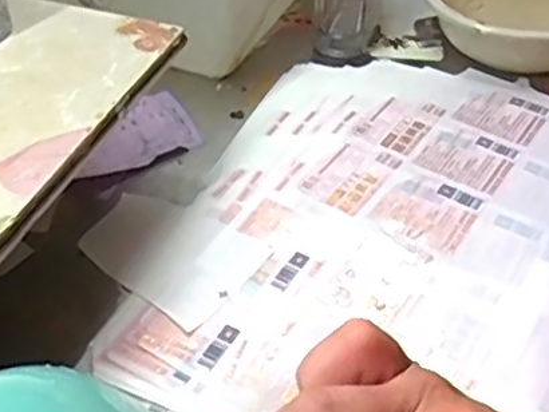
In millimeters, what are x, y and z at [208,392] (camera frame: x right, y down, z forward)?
(-40, 115, 479)

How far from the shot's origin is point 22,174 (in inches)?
17.25

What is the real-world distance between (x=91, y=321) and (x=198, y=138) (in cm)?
18.6

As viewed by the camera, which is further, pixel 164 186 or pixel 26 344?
pixel 164 186

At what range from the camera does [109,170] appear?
0.630m

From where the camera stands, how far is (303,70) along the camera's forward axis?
705 mm

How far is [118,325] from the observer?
1.732 ft

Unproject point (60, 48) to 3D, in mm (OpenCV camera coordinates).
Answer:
(-145, -107, 524)

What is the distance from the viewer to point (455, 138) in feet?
2.057

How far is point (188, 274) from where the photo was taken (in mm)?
552

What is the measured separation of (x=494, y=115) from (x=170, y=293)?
0.315 metres

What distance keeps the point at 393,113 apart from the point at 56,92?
0.943 feet

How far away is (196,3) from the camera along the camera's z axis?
0.641m

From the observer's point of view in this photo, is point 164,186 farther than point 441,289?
Yes

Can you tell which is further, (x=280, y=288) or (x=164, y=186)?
(x=164, y=186)

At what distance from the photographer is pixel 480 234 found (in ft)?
1.810

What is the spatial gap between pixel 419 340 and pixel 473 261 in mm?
83

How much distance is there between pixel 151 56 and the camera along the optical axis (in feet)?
1.689

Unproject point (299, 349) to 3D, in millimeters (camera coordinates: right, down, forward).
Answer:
(16, 93, 499)

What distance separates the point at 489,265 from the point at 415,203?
7.3cm

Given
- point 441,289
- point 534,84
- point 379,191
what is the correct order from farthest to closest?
point 534,84, point 379,191, point 441,289

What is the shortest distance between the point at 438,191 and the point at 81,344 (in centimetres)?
28.1

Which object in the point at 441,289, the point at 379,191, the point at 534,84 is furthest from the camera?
the point at 534,84
